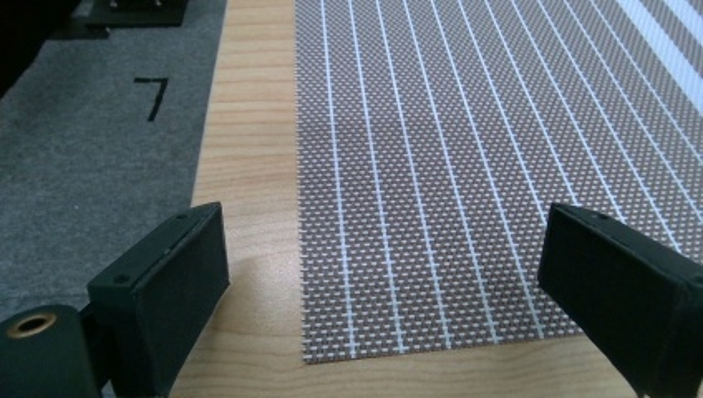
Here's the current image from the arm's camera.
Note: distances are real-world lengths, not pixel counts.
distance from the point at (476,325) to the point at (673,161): 9.7 centimeters.
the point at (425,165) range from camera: 12.5 centimeters.
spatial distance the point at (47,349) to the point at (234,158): 8.3 centimeters.
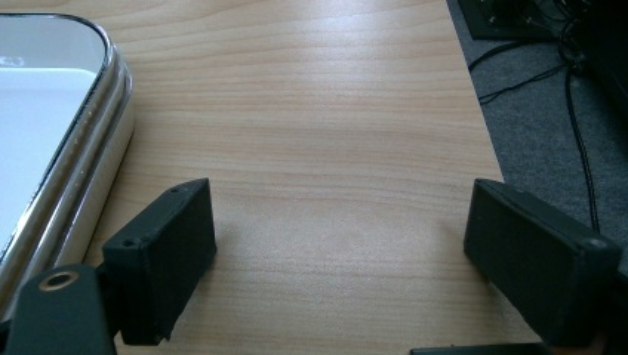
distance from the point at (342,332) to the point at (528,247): 5.1 centimeters.
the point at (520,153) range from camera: 100.1 centimeters.
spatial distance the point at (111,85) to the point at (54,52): 5.3 centimeters.
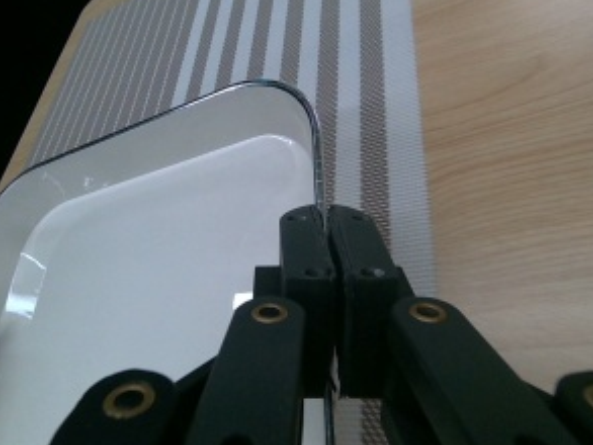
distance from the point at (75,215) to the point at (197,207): 6.3 centimeters.
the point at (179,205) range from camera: 16.3 centimeters.
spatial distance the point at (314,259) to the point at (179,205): 9.8 centimeters.
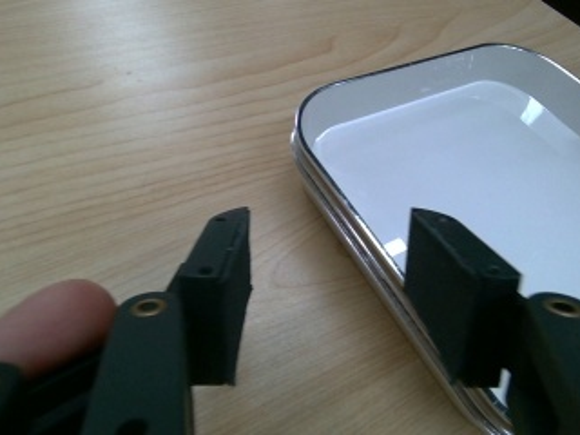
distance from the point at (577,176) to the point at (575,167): 0.6 centimeters.
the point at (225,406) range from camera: 12.0 centimeters.
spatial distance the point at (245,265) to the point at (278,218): 7.0 centimeters.
